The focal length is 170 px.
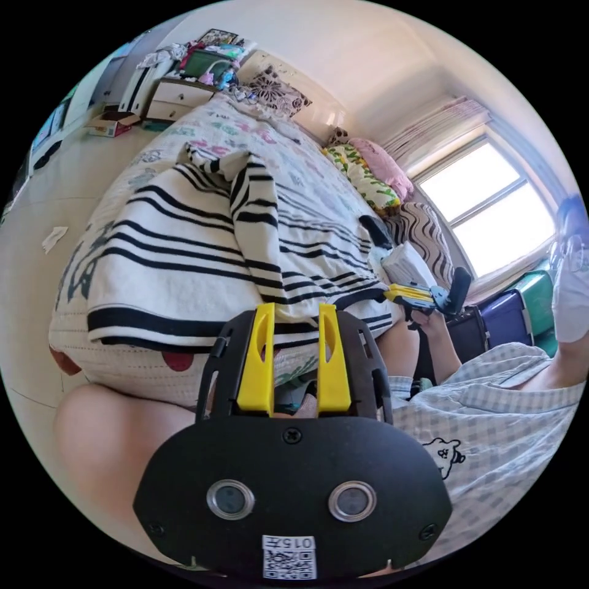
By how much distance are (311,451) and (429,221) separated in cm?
182.4

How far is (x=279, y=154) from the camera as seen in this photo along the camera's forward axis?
1.773 ft

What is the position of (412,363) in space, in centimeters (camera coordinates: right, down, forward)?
(41.1, 22.4, 50.9)

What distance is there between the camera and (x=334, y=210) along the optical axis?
0.60 metres

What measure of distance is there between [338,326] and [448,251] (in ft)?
5.65

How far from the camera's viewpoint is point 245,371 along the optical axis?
0.07m

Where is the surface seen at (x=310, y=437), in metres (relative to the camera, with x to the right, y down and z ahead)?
(0.004, 0.044, 0.045)

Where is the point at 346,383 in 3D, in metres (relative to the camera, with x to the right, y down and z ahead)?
(0.021, 0.036, 0.068)

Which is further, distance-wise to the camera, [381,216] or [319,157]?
[381,216]

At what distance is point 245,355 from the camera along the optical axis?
0.264ft

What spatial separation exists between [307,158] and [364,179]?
0.93 meters

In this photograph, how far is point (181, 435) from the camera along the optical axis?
1.63 inches

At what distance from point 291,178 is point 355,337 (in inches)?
22.33

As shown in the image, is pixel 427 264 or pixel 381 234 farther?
pixel 427 264

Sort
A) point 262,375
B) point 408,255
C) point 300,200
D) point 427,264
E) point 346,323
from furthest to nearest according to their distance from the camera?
point 427,264
point 408,255
point 300,200
point 346,323
point 262,375

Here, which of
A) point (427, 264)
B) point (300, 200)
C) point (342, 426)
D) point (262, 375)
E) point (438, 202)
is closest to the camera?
point (342, 426)

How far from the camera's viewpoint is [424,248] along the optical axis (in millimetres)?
1140

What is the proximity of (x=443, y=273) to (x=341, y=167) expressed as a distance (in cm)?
135.4

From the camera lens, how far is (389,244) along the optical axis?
0.81m

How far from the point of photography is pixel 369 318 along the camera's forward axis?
409 mm

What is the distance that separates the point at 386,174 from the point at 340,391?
2.10 meters

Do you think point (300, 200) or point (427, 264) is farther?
point (427, 264)

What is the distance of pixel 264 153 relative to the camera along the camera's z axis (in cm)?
46.0
